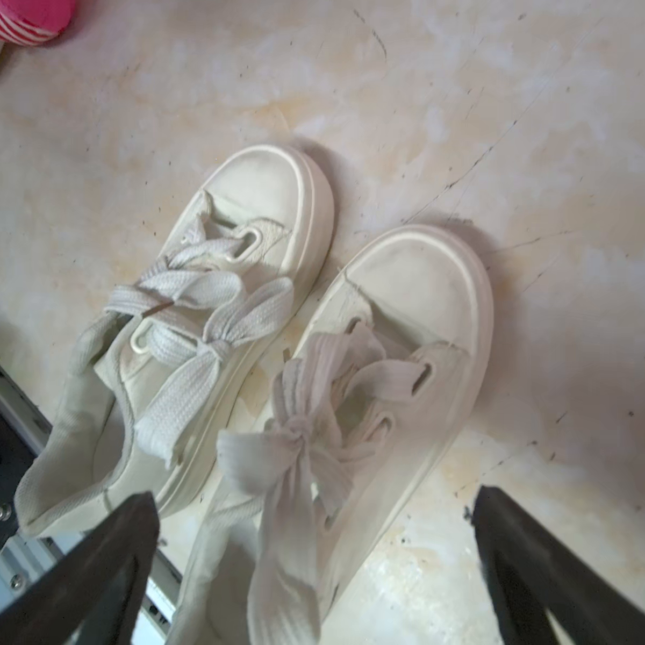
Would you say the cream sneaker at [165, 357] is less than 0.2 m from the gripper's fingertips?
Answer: yes
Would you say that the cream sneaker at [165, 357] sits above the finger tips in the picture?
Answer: yes
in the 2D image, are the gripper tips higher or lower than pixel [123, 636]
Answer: higher
